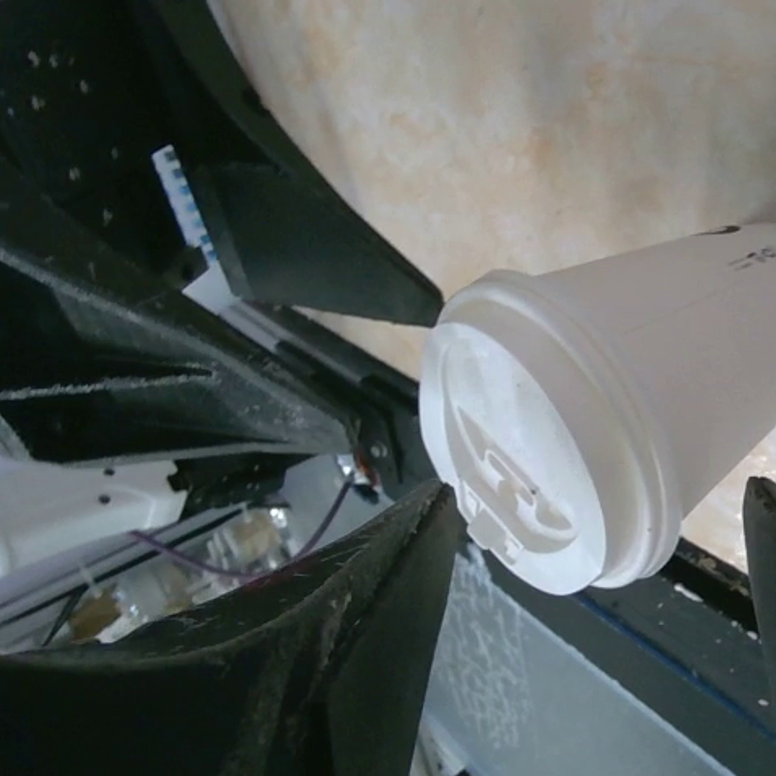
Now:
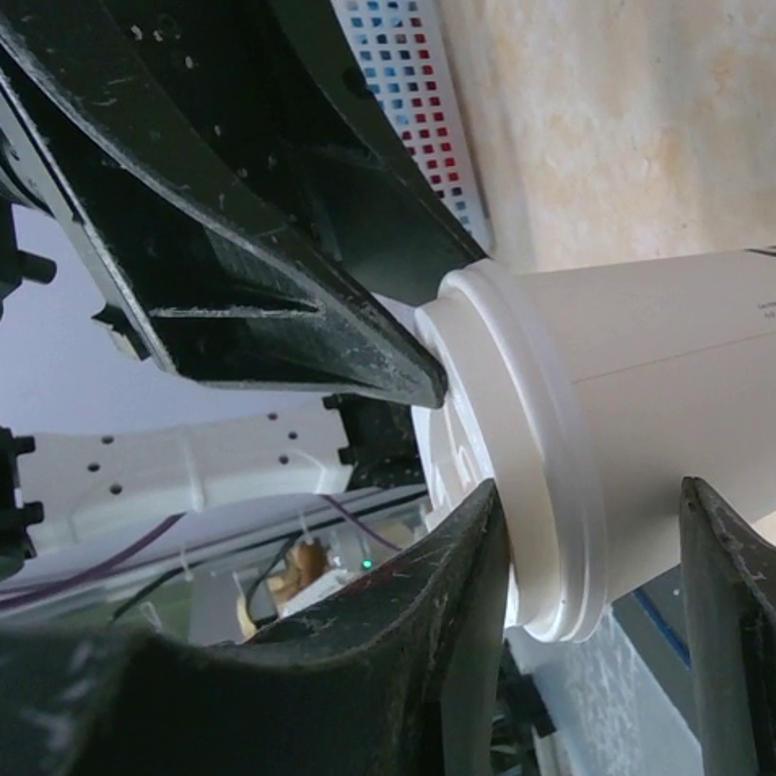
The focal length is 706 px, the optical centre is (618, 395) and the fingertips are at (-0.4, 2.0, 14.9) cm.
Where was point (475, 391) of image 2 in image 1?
[534, 371]
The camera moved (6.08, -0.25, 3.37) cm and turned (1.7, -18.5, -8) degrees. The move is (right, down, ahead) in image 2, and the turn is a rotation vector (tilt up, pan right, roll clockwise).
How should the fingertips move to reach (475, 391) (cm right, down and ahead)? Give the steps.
Same point in image 1: (534, 371)
Lens distortion: small
With the camera's turn undone = (534, 371) rotated by (-1.7, 18.5, 8) degrees = (766, 396)
Disparity in x = 766 − 475 = 291 px
Pixels from centre = 766 − 618 = 148 px
Depth = (focal length × move right − pixels from centre × move ahead) / disparity = (706 × 6.08 − 148 × 3.37) / 291 = (4292.48 − 498.76) / 291 = 3793.72 / 291 = 13.0 cm
Right of the camera = (x − centre x) × depth / focal length = (475 − 618) × 13.0 / 706 = -2.6 cm
Down from the camera = (y − centre y) × depth / focal length = (391 − 395) × 13.0 / 706 = -0.1 cm
Offset = (right, down, depth) − fingertips = (-2.6, -0.1, 13.0) − (-0.4, 2.0, 14.9) = (-2.2, -2.1, -1.9) cm
Between the fingers? no
